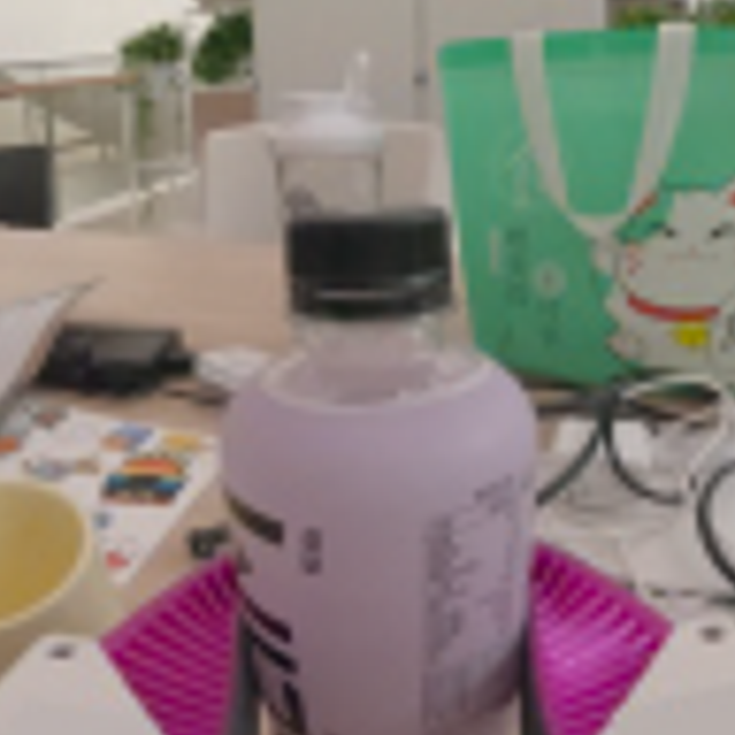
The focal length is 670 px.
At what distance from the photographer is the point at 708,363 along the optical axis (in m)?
0.431

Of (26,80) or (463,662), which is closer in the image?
(463,662)

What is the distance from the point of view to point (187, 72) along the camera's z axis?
10.142 ft

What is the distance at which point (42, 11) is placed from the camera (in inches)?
149.47

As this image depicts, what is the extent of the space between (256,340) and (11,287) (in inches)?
15.65

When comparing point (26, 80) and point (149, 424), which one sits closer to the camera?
point (149, 424)

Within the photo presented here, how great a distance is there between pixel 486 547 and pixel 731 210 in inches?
15.41

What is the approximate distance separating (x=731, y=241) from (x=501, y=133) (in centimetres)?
18.2

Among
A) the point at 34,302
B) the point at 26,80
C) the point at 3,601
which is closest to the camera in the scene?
the point at 3,601

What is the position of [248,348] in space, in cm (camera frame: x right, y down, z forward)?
(-10.4, -1.5, 57.9)

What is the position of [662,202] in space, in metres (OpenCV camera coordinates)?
(0.199, -0.106, 0.410)

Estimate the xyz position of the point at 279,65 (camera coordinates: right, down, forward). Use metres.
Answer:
(-0.409, -1.351, 2.784)

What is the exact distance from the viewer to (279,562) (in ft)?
0.326

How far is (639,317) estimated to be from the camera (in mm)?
443

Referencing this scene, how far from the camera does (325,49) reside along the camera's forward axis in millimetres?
2699

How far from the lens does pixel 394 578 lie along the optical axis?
0.095 metres

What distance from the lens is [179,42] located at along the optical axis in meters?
2.976

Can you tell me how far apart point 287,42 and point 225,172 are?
82.47 inches

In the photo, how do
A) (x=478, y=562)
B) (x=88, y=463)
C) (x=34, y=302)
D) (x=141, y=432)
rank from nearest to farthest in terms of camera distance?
1. (x=478, y=562)
2. (x=88, y=463)
3. (x=141, y=432)
4. (x=34, y=302)

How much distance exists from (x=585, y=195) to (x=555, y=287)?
0.072m

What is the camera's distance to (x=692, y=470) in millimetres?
345

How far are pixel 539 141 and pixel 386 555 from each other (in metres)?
0.406

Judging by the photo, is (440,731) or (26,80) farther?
(26,80)
